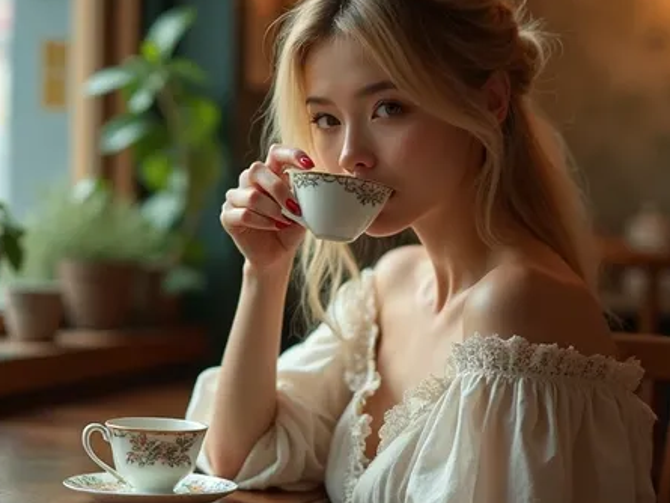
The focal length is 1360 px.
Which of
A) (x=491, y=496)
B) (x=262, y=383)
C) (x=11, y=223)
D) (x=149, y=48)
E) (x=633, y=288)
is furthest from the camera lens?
(x=633, y=288)

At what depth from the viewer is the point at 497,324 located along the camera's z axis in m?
1.54

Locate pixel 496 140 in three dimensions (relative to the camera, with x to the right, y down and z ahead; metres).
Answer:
(0.20, -0.14, 1.67)

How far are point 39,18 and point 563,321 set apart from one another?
183cm

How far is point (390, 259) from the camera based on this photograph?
2.02 meters

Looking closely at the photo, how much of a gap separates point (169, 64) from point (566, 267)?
1.57m

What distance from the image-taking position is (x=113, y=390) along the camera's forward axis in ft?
9.06

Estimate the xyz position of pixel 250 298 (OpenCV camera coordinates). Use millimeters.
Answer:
(-111, 63, 1789)

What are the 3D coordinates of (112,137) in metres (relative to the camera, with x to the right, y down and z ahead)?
(-0.50, -0.26, 3.06)

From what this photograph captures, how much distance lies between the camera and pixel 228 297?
10.5ft

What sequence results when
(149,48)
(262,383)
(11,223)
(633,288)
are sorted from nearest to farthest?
1. (262,383)
2. (11,223)
3. (149,48)
4. (633,288)

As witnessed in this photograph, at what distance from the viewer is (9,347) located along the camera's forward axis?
99.2 inches

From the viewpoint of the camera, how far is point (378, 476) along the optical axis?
63.9 inches

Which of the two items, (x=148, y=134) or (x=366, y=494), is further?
(x=148, y=134)

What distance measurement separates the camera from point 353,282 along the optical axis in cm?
199

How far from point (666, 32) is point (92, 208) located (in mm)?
2707

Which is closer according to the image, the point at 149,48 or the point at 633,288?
the point at 149,48

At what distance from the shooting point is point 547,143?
1.81m

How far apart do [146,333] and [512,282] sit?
5.08ft

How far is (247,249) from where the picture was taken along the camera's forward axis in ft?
5.76

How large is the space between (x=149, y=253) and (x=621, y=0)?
100 inches

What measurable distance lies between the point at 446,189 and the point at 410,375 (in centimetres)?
27

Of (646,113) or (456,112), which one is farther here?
(646,113)
